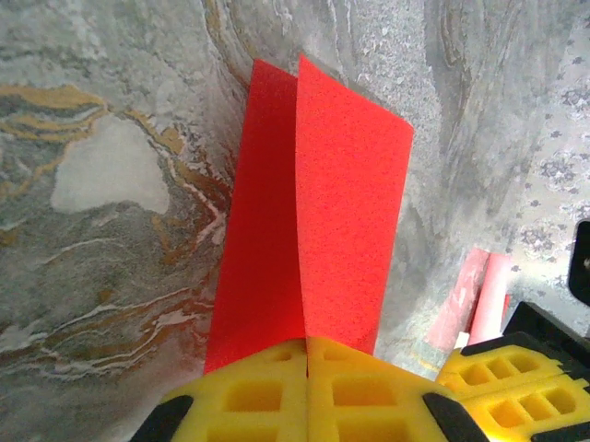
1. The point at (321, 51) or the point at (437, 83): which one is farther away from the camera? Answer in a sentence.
Of the point at (321, 51) and the point at (437, 83), the one with the larger depth is the point at (437, 83).
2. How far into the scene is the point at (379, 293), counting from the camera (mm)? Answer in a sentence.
The distance from the camera to the point at (379, 293) is 164 mm.
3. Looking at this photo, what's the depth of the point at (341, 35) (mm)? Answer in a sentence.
Looking through the camera, the point at (341, 35) is about 106 mm away.
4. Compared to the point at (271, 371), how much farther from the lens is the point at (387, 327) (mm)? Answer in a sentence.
The additional distance from the camera to the point at (387, 327), beyond the point at (271, 371), is 135 mm.
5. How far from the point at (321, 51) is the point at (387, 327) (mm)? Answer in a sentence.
Measured point to point, the point at (387, 327) and the point at (321, 51) are 157 mm apart.
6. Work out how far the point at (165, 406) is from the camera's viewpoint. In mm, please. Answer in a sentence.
The point at (165, 406) lies at roughly 60 mm from the camera.
